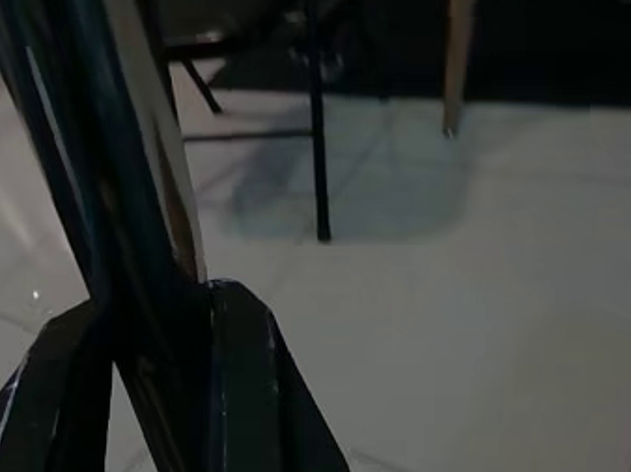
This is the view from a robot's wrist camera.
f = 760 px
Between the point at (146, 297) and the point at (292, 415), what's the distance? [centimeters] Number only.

2.3

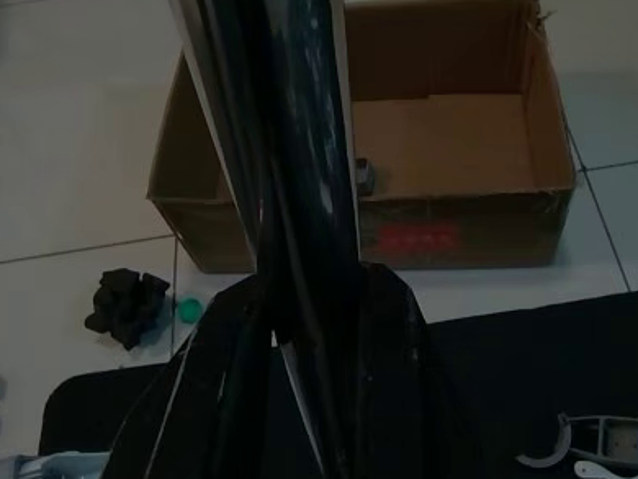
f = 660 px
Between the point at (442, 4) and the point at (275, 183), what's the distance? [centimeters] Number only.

84.4

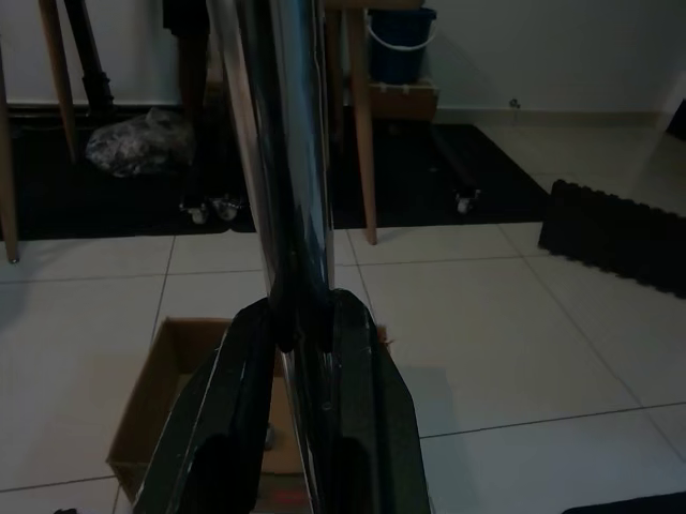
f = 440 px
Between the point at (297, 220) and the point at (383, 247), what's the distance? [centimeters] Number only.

136.4

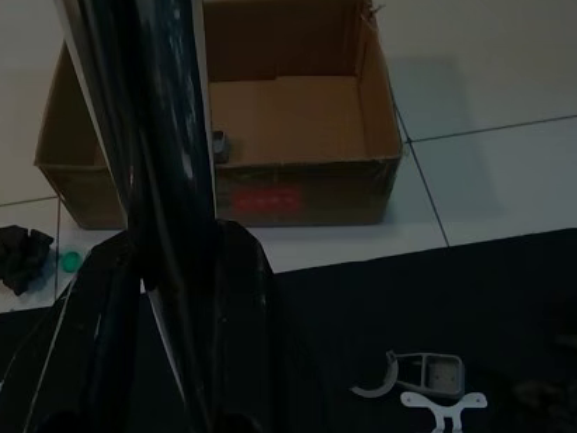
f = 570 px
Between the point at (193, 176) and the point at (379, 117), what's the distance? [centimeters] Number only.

77.9

